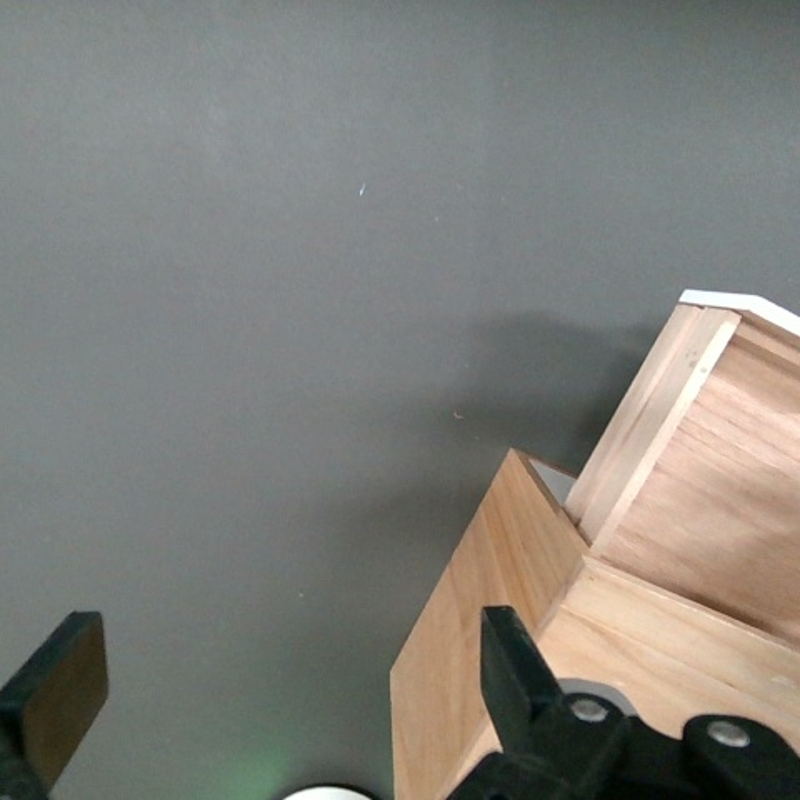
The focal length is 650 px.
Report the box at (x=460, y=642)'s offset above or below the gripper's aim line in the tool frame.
down: 146 mm
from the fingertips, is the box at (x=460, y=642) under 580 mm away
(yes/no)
yes
